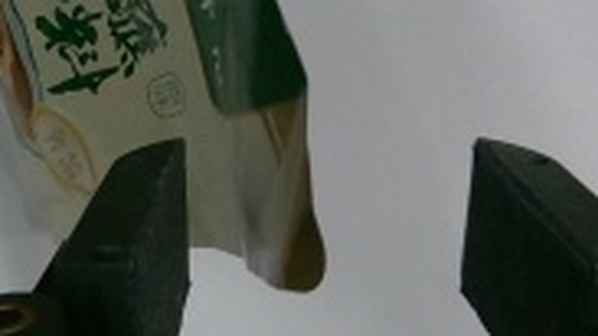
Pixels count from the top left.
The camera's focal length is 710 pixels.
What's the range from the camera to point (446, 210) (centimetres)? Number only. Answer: 30.3
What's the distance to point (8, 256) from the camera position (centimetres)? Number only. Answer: 23.7
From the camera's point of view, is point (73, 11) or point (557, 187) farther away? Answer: point (73, 11)
